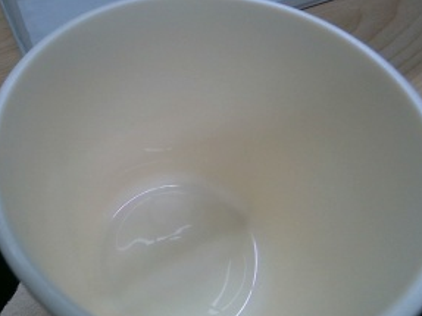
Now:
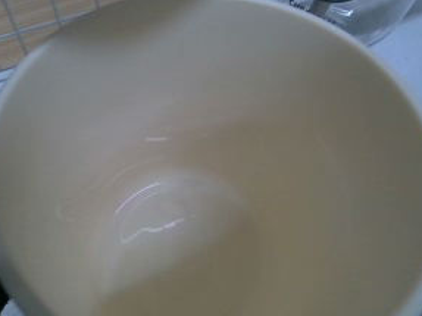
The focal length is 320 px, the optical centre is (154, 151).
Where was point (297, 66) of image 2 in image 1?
out of view
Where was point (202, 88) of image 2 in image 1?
out of view
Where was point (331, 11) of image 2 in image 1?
out of view
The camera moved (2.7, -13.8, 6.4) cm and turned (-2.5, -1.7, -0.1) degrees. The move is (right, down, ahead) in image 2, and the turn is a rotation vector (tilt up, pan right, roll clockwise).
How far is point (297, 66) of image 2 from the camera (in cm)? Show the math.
In image 1: out of view, so can't triangulate
Estimated depth ≈ 9.1 cm
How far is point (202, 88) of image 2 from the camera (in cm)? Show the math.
In image 1: out of view, so can't triangulate
Estimated depth ≈ 10.2 cm
